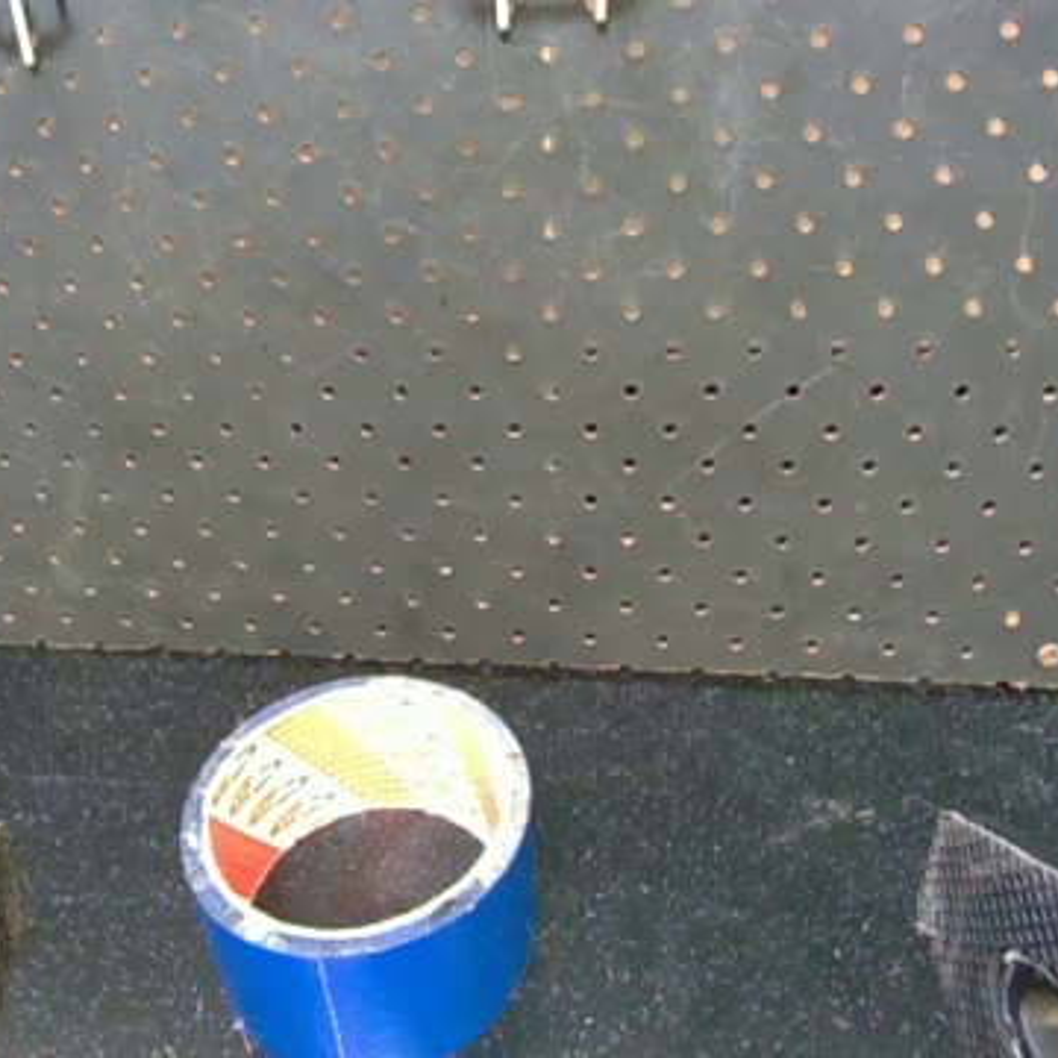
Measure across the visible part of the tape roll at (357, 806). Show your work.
Real size ≈ 8.2 cm
Edge pixels: (183, 865), (530, 865)
Size in the image = 530 − 183 = 347 px
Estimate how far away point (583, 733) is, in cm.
32.4
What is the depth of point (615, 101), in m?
0.28
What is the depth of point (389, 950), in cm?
20.7
